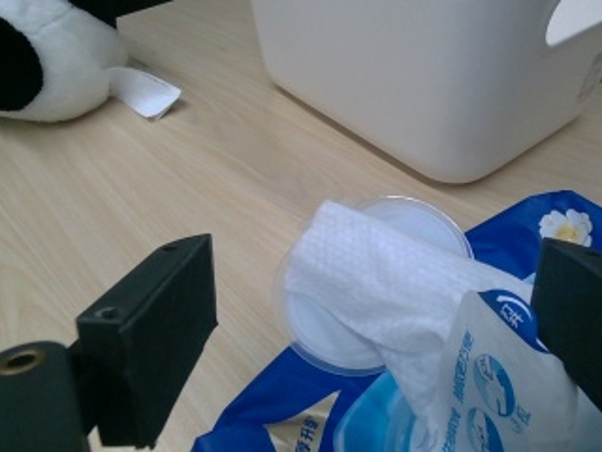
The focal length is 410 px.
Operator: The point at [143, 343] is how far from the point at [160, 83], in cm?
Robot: Approx. 37.2 cm
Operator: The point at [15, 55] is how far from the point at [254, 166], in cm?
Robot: Approx. 23.7 cm
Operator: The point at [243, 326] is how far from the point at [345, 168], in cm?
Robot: Approx. 13.5 cm
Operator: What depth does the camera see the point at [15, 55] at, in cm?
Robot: Approx. 36.2 cm
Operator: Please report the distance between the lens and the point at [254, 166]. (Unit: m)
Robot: Approx. 0.304 m
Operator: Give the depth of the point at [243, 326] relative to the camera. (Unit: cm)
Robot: Approx. 20.7 cm
